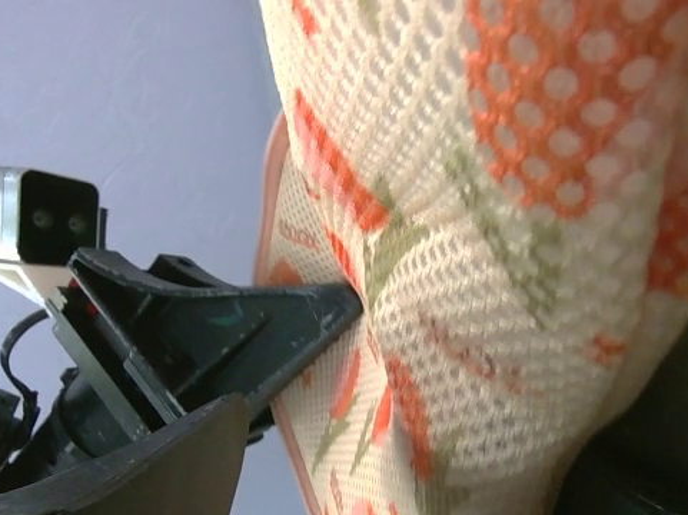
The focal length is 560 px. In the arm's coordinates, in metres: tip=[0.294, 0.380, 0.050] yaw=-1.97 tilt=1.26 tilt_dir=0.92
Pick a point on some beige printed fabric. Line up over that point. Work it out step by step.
Beige printed fabric: pixel (534, 179)
Going straight down, the gripper lands at: (512, 380)
Error right in the image ~ 0.046 m
Error up in the image ~ 0.078 m
Image right, in the arm's axes = (cos(yaw), sin(yaw)) = (cos(-1.97), sin(-1.97)) = (-0.389, -0.921)
Image up, in the arm's axes = (-sin(yaw), cos(yaw)) = (0.921, -0.389)
Move = error right * image right + error up * image up = 0.046 * (-0.389, -0.921) + 0.078 * (0.921, -0.389) = (0.054, -0.073) m
New position = tip + move = (0.294, 0.380) + (0.054, -0.073) = (0.348, 0.307) m
Length of the move = sqrt(0.054**2 + (-0.073)**2) = 0.091 m
Lined up to begin with (within 0.02 m)? 0.091 >= 0.02, so no
